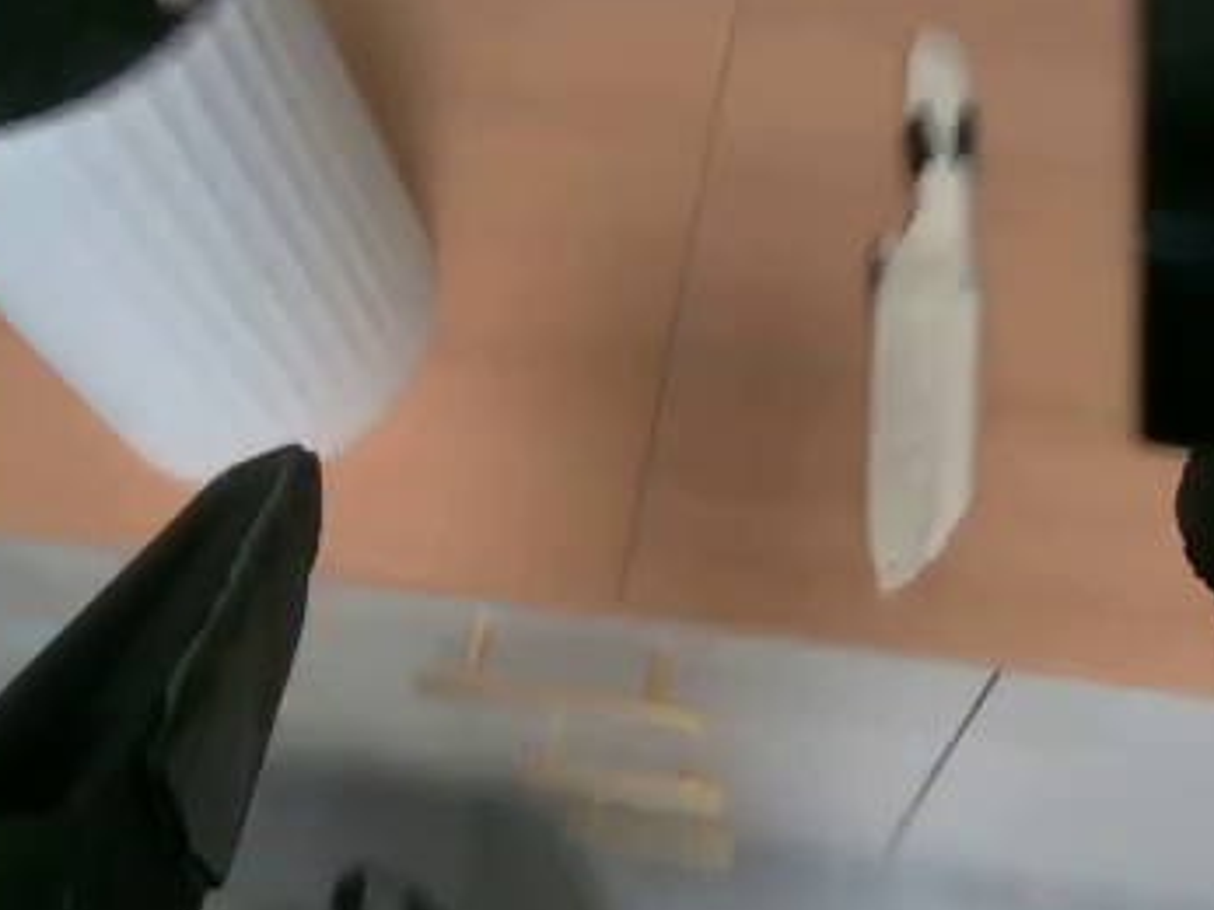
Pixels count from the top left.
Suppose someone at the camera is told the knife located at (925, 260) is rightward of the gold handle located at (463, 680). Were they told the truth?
Yes.

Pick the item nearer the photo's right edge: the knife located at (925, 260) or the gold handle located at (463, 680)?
The knife.

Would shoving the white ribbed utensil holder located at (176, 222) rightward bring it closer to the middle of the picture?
Yes.

